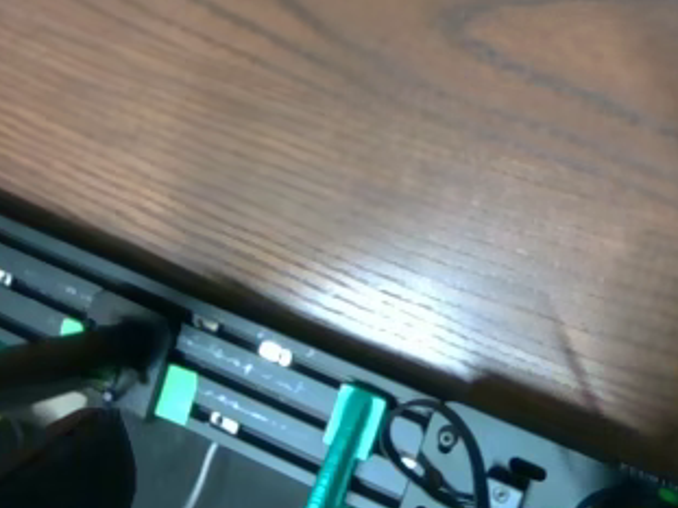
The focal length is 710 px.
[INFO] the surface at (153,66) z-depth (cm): 37.9
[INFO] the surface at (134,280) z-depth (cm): 36.2
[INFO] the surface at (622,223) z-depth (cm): 29.6
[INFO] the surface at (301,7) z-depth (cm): 34.8
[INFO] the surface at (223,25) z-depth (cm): 36.4
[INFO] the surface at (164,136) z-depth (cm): 37.8
